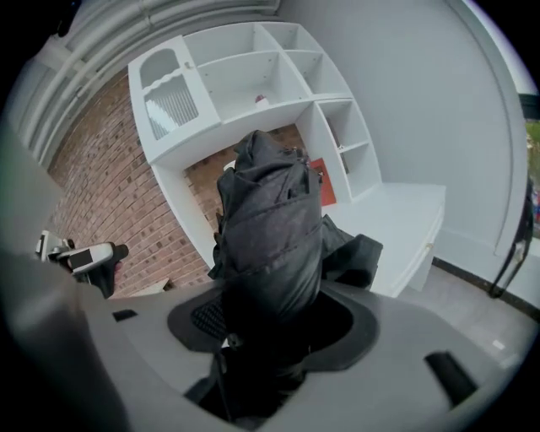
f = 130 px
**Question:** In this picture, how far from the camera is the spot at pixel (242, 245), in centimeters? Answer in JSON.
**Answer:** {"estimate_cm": 8.2}

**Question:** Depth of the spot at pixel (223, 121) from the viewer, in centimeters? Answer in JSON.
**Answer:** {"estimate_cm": 37.4}

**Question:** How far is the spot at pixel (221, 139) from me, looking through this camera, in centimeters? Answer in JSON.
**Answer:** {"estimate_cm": 49.4}

